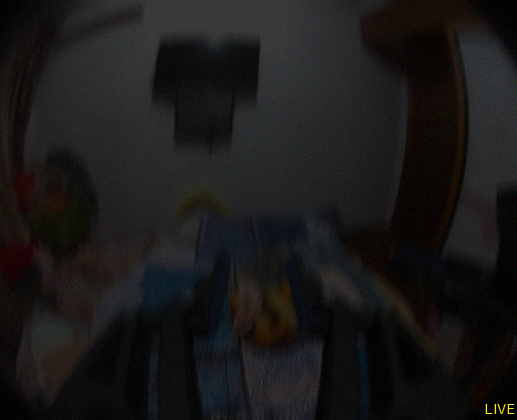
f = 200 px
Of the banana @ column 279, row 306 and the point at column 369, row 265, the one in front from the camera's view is the banana @ column 279, row 306.
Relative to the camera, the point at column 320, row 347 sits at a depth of 1ft.
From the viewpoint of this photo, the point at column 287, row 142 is 5ft away.
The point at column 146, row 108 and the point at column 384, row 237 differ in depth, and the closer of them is the point at column 146, row 108.
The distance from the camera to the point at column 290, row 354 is 1ft.
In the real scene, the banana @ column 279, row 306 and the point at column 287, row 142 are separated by 4ft, point to point.
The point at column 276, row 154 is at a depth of 5ft.
